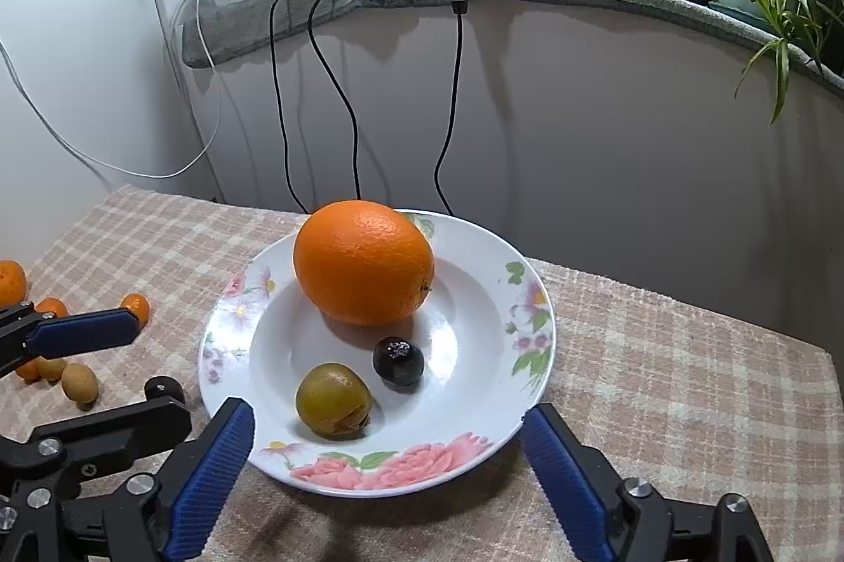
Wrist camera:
Question: Across, is the green-brown fruit bigger than 6 centimeters? True or false?
Answer: false

Question: I'd like to know which is nearer the camera: the table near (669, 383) or the white floral plate.
Answer: the white floral plate

Question: Camera distance of the green-brown fruit (cm)?
Answer: about 16 centimeters

Question: What's the as-the-crow-flies distance from the table to the green-brown fruit near (333, 402) (cm)?
Answer: about 18 centimeters

